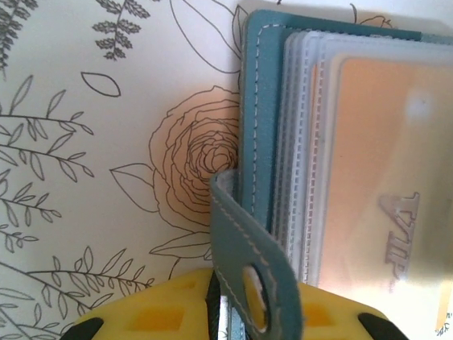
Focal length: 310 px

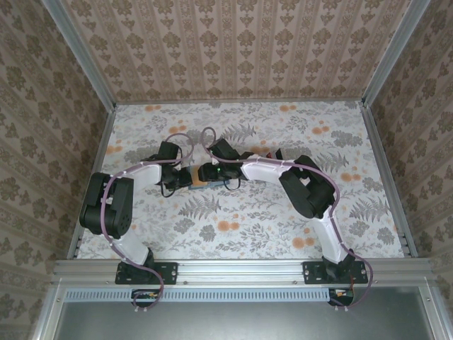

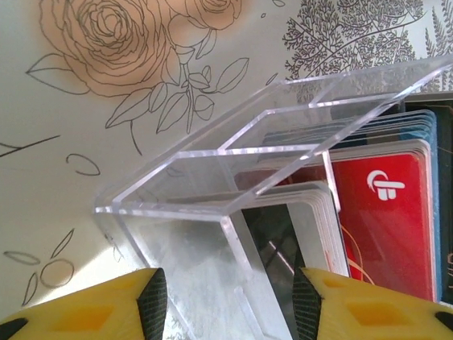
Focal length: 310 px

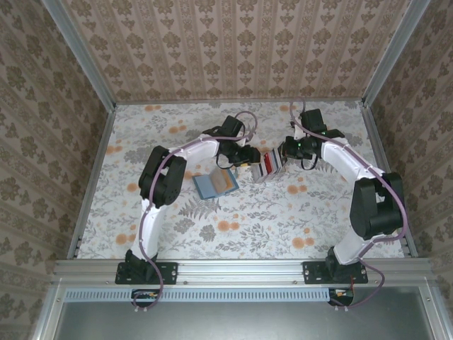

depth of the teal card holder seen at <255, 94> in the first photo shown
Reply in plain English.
The range from the camera to the teal card holder seen at <255, 94> in the first photo shown is 3.1 in.
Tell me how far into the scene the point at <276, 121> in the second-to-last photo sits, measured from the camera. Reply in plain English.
By my estimate, the point at <276, 121> in the second-to-last photo is 4.6 in from the camera.
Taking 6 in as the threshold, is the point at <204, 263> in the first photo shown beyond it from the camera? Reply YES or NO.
NO
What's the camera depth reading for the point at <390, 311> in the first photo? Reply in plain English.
The z-distance from the camera to the point at <390, 311> in the first photo is 3.9 in.
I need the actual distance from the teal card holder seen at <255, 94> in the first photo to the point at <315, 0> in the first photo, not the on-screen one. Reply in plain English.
Taking depth into account, the teal card holder seen at <255, 94> in the first photo and the point at <315, 0> in the first photo are 1.3 in apart.
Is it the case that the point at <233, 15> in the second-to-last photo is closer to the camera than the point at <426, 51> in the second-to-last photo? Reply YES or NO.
YES
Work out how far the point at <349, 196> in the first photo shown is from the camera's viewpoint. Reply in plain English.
Seen from the camera, the point at <349, 196> in the first photo shown lies at a depth of 3.3 in.
